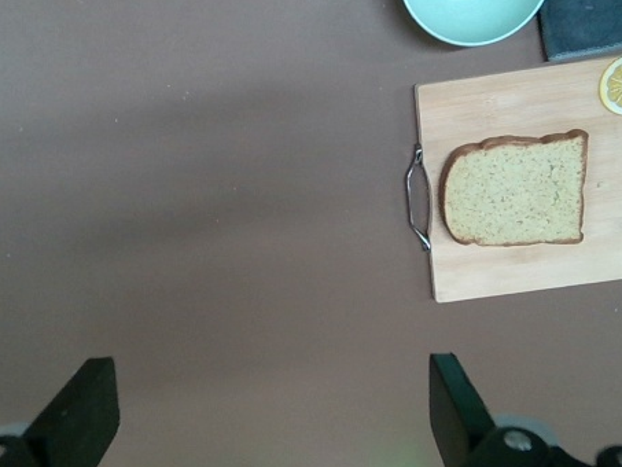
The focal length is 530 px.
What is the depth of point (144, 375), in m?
0.61
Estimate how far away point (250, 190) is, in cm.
54.8
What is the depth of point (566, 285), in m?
0.56
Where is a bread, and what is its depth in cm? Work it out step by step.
Pixel: (512, 188)
Opposite edges: (442, 192), (583, 185)
Apparent size = √((583 − 442)² + (192 − 185)²) = 141 px
Real size ≈ 14.4 cm
Depth = focal length × real size / apparent size = 530 × 14.4 / 141 = 54.1 cm
